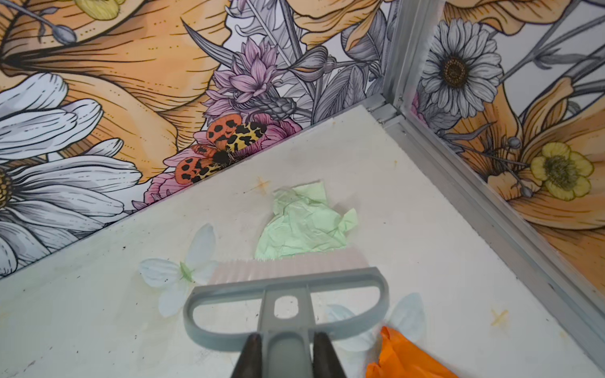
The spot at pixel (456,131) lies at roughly 16.7 inches from the camera.
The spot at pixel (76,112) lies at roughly 10.3 inches from the camera.
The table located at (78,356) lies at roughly 11.3 inches from the camera.
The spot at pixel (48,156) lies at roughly 10.9 inches from the camera.
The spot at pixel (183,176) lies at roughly 15.6 inches from the camera.
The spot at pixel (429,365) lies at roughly 10.3 inches from the camera.
